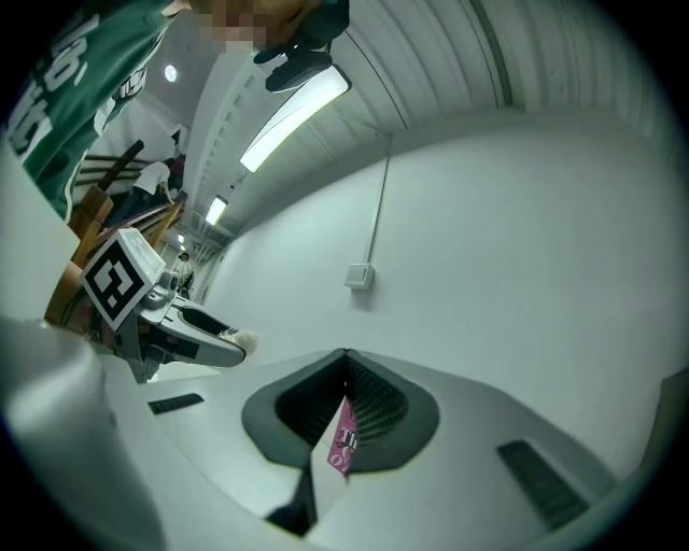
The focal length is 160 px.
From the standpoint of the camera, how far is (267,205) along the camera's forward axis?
7.223 ft

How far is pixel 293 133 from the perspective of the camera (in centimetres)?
116.0

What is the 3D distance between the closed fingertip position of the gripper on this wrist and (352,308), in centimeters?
45.2

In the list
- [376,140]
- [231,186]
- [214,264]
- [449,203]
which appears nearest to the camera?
[449,203]

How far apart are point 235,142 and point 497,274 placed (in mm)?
2335

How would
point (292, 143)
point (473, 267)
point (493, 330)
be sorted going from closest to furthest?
1. point (493, 330)
2. point (473, 267)
3. point (292, 143)

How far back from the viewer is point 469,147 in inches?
21.36

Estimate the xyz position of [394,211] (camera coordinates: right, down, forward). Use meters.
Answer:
(0.195, -0.253, 0.641)

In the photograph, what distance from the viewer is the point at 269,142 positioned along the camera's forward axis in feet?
3.12

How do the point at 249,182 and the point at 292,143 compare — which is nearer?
the point at 292,143

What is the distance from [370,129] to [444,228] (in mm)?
1130

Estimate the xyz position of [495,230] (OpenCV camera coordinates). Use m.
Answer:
(0.432, -0.120, 0.369)

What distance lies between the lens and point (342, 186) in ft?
3.36

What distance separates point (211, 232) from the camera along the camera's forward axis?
122.18 inches

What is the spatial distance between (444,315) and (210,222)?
351.5 centimetres

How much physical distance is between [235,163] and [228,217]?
1.62 m

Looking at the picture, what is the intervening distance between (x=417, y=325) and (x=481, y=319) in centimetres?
16.3

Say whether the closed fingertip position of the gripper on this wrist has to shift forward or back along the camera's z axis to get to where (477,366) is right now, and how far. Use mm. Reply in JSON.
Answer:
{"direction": "forward", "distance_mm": 168}

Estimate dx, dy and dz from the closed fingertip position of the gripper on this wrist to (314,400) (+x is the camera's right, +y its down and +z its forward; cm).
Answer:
(-1.1, 1.6, -3.4)

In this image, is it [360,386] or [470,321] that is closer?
[360,386]

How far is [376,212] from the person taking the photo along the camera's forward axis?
69.8 cm

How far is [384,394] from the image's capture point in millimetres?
67

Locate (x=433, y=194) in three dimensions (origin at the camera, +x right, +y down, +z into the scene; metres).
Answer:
(0.337, -0.307, 0.563)

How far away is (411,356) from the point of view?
14.68 inches

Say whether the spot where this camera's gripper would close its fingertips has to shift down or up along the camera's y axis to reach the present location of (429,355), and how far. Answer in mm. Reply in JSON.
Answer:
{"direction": "down", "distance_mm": 154}

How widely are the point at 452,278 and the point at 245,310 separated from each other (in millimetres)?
1268

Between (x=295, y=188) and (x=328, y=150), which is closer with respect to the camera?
(x=328, y=150)
